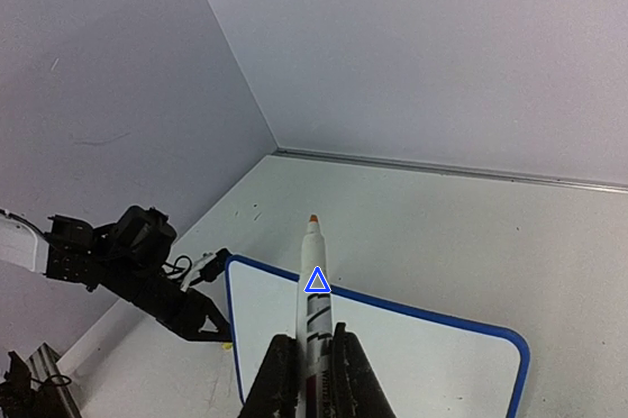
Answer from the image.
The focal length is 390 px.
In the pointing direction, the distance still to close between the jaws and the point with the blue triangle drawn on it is 0.020m.
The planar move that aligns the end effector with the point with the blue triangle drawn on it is 0.001m left and 0.007m up.
